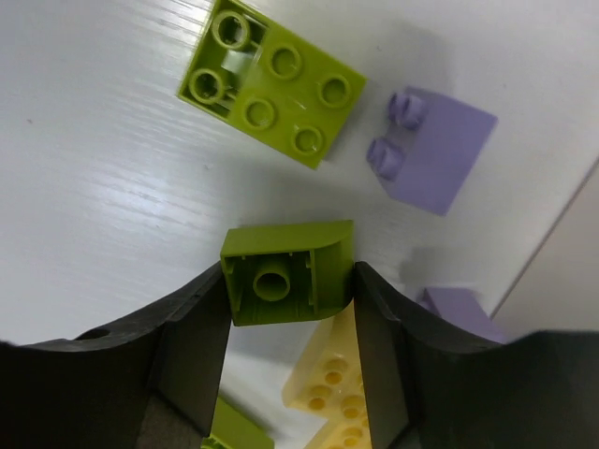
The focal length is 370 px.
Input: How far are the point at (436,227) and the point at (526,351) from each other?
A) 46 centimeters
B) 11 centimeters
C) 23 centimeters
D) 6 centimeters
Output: B)
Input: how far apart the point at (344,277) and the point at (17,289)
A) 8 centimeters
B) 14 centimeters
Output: B)
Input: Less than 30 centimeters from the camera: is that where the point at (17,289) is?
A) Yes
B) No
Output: A)
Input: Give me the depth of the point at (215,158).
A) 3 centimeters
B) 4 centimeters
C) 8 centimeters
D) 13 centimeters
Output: D)
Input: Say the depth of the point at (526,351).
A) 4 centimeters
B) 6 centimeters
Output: A)
